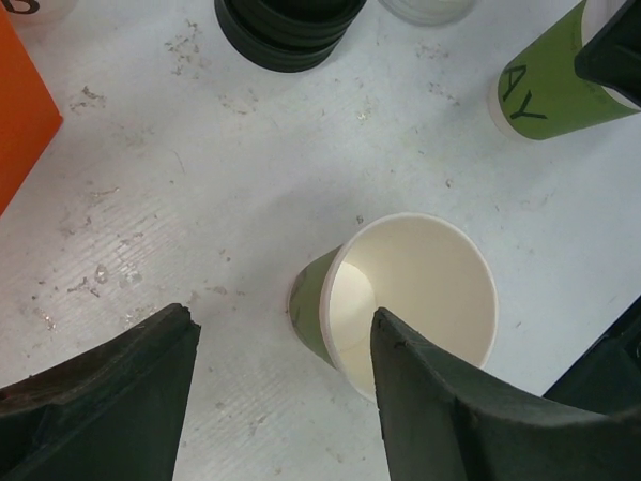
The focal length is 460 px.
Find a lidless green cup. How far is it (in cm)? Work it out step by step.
Pixel: (545, 102)
Endpoints: (549, 29), (577, 130)
Apparent size = sqrt((577 - 549)**2 + (130 - 29)**2) = 105 px
True size ~ 6.8 cm
Depth = focal length * true size / apparent size = 460 * 6.8 / 105 = 29.8 cm
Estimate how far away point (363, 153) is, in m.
0.33
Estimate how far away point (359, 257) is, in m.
0.30
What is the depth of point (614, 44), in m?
0.21
